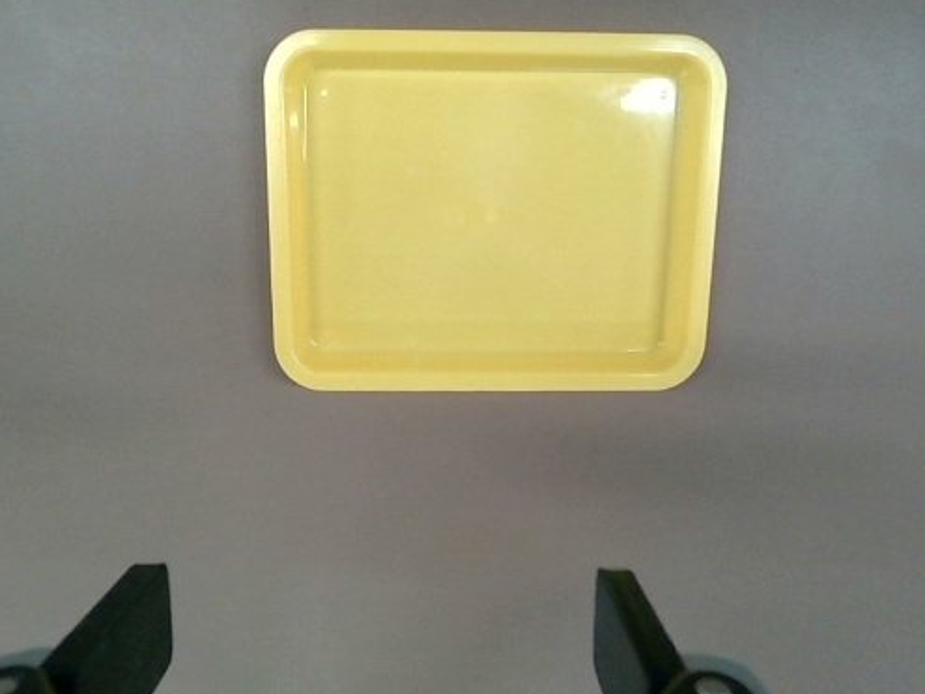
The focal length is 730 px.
Is the yellow tray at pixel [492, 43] positioned less than 30 cm from the arm's fingertips?
no
